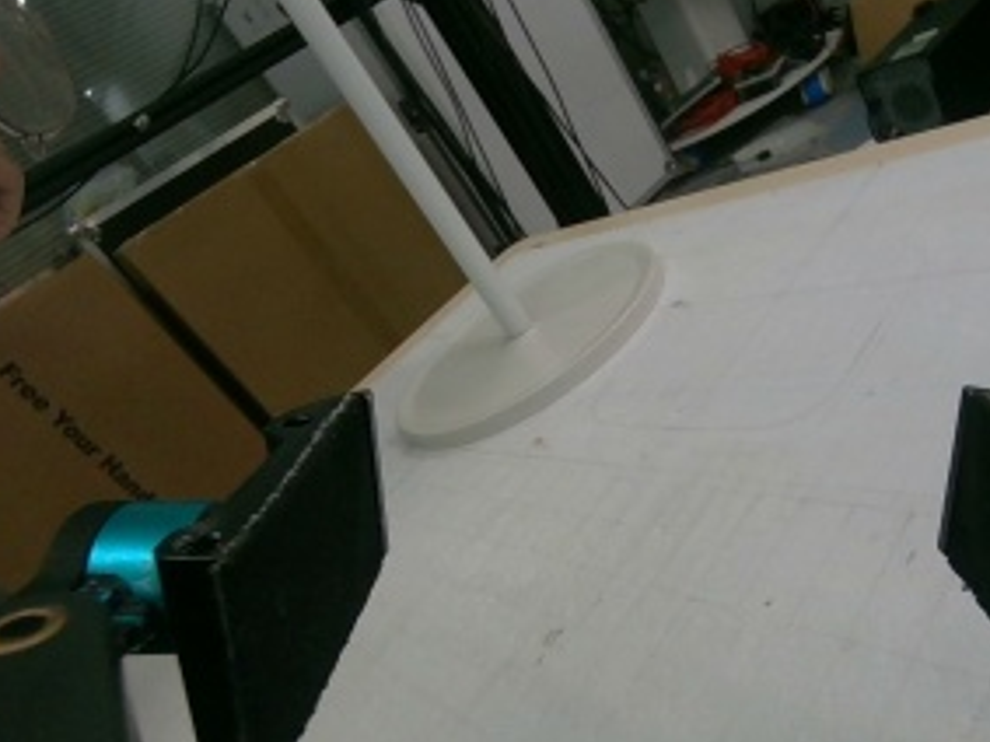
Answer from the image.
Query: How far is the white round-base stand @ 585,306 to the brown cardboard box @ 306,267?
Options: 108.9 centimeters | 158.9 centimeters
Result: 158.9 centimeters
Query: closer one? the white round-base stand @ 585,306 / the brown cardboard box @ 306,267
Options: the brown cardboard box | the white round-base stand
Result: the white round-base stand
